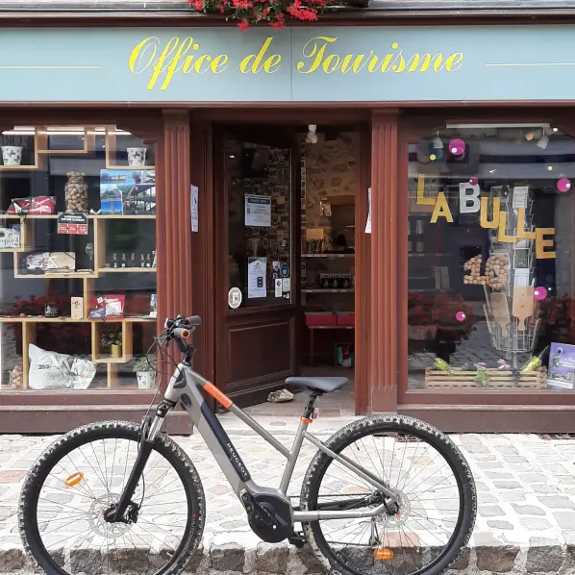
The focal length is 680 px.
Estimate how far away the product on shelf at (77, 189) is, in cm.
626.2
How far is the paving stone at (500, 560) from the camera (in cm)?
378.5
